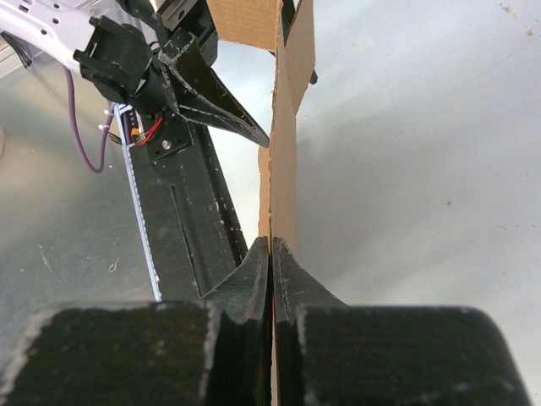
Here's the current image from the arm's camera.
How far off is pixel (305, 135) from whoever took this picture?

45.8 centimetres.

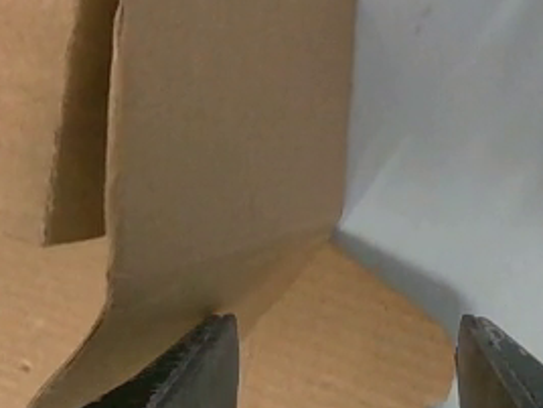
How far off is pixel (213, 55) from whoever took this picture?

11.7 centimetres.

